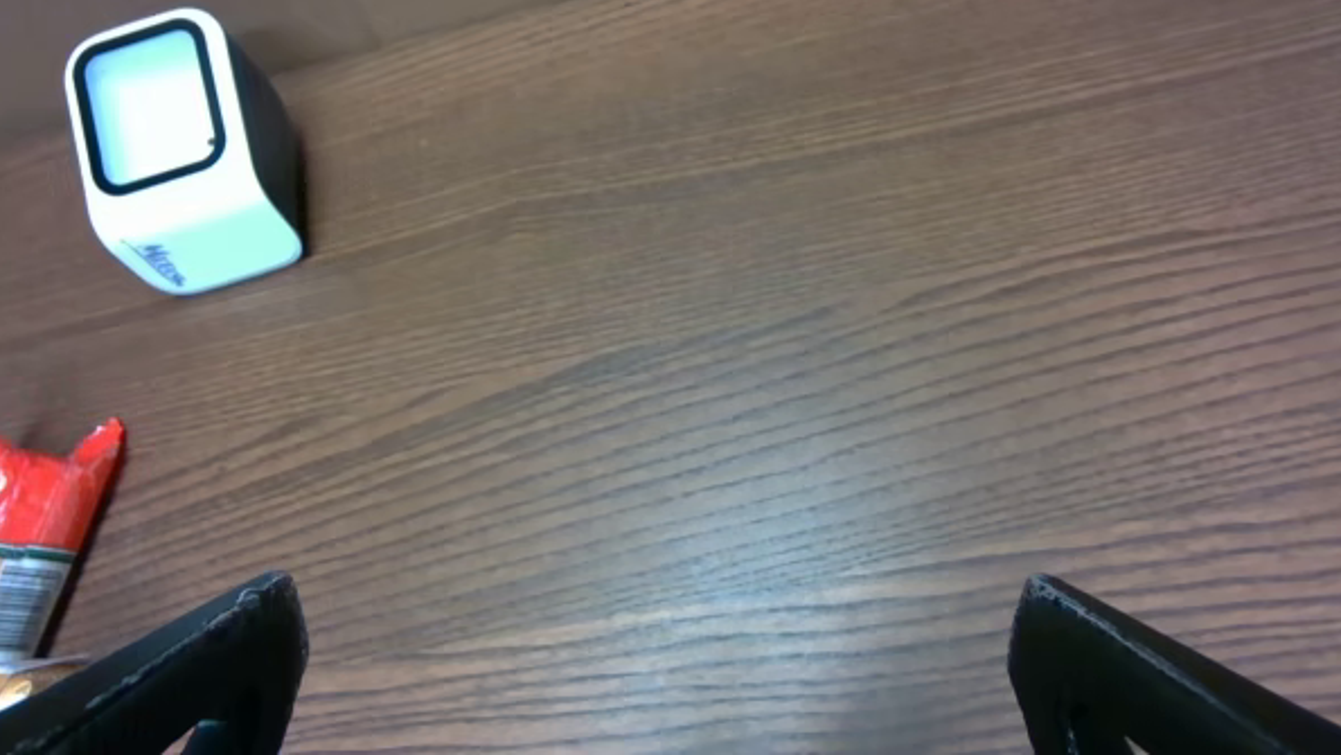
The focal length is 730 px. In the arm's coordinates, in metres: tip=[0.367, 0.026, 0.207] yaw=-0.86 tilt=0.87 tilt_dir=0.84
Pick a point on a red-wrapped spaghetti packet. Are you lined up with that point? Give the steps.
Red-wrapped spaghetti packet: pixel (21, 496)
Where the gripper would land, going straight down: (735, 659)
Offset right in the picture ~ -0.324 m
Offset up in the picture ~ 0.065 m
Picture right, in the arm's axes = (cos(yaw), sin(yaw)) = (cos(-0.86), sin(-0.86)) = (0.652, -0.758)
Picture up, in the arm's axes = (-sin(yaw), cos(yaw)) = (0.758, 0.652)
Move = offset right * picture right + offset up * picture up = -0.324 * (0.652, -0.758) + 0.065 * (0.758, 0.652) = (-0.162, 0.288) m
Goal = tip + move = (0.367, 0.026) + (-0.162, 0.288) = (0.205, 0.314) m
Length of the move = sqrt((-0.162)**2 + 0.288**2) = 0.330 m
Lined up (within 0.02 m)? 0.330 >= 0.02, so no
